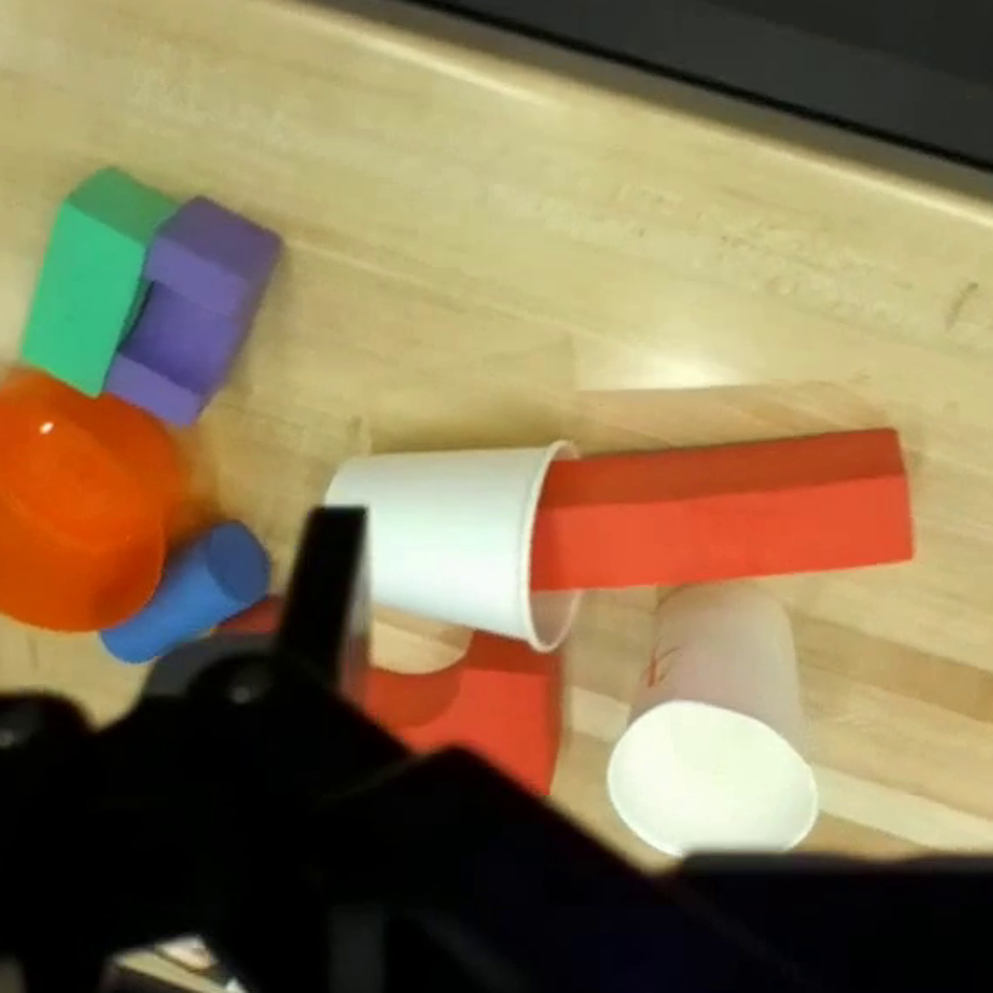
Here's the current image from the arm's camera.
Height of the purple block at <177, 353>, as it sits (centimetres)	4.0
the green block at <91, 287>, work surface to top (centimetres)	3.9
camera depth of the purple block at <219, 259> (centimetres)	46.4
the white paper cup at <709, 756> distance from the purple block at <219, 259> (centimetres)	25.4
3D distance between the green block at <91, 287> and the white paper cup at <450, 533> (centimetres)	16.3
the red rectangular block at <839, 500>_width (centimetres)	5.0
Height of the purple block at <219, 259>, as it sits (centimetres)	4.0
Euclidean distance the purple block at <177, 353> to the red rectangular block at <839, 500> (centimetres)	25.6
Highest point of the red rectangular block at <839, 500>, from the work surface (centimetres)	5.0
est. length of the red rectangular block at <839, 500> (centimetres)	13.4
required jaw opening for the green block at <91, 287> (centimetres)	3.9
